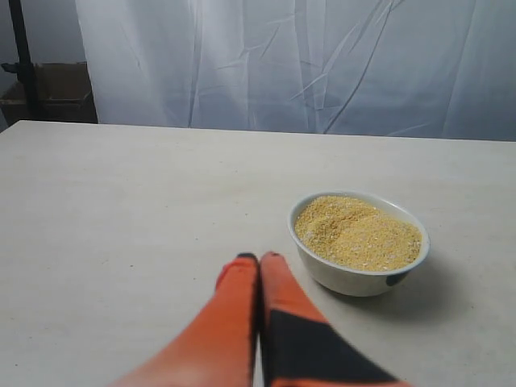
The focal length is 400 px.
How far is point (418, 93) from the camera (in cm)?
77.0
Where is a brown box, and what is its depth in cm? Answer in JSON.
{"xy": [63, 84], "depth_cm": 94.1}
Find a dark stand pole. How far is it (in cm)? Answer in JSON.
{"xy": [24, 68], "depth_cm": 74.8}
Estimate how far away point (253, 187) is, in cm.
52.3
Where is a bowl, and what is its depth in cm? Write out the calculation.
Pixel: (348, 281)
Edge pixels: (296, 243), (429, 243)
Span in the image = 429 - 296 = 133 px
Real span ~ 11.6 cm
Depth = focal length * real span / span in the image = 400 * 11.6 / 133 = 34.9 cm
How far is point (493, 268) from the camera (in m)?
0.400
